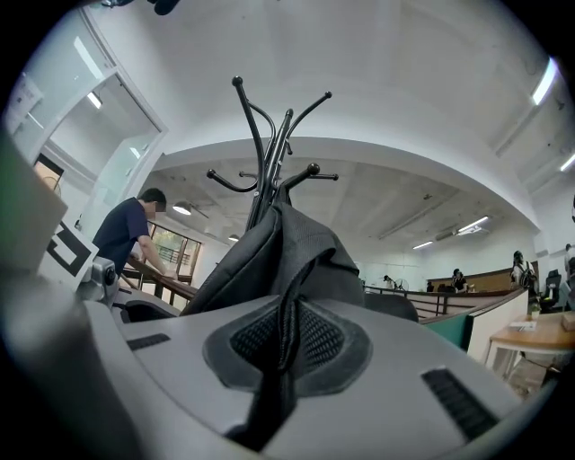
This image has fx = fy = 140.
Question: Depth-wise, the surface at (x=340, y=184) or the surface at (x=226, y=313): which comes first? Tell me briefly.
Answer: The surface at (x=226, y=313) is closer.

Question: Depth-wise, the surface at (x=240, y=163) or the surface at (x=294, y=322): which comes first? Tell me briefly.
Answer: The surface at (x=294, y=322) is closer.

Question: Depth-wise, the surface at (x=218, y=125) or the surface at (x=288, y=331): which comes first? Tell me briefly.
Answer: The surface at (x=288, y=331) is closer.

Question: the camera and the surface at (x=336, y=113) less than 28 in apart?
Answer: no

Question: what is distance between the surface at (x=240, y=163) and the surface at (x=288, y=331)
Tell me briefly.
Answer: Looks like 118.9 in.

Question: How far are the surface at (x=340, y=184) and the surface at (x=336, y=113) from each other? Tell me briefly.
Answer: Straight line: 91.1 in.

